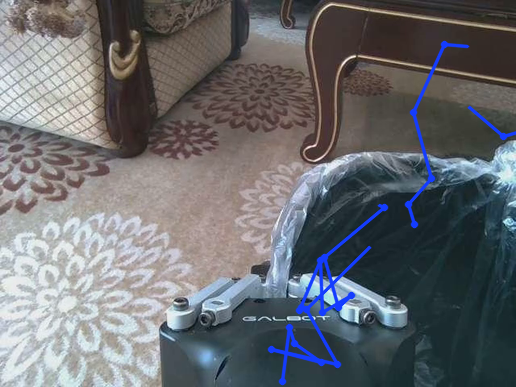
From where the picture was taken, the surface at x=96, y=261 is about 25.0 inches away.
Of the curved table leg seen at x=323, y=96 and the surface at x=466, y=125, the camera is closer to the curved table leg seen at x=323, y=96.
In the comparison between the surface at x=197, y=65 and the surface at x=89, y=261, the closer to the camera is the surface at x=89, y=261.
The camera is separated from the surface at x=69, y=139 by 36.4 inches.
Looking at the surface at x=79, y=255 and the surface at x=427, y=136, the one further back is the surface at x=427, y=136.
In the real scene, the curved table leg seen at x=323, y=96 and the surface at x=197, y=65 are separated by 21.0 inches, point to point.
